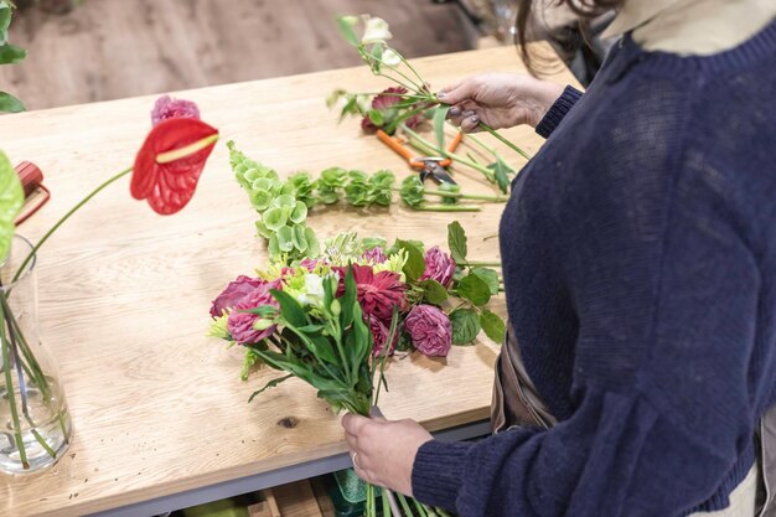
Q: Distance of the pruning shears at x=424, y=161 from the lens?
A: The depth is 2.34 m.
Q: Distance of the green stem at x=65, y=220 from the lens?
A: The depth is 1.76 m.
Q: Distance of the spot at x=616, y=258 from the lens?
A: The depth is 1.52 m.
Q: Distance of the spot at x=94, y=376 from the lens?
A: The depth is 1.97 m.
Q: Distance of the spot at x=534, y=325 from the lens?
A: The depth is 1.69 m.
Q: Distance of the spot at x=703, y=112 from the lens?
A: The depth is 1.48 m.
